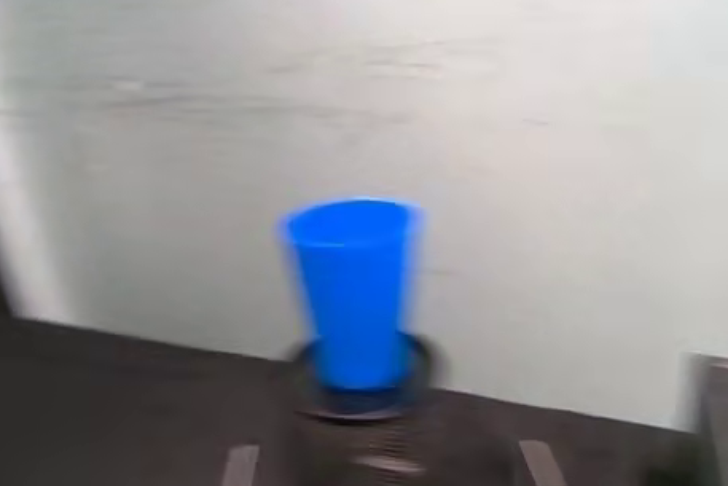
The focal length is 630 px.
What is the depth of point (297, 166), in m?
0.763
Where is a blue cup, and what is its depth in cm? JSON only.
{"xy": [352, 246], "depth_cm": 26.8}
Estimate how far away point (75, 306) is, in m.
1.032
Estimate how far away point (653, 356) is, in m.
0.689
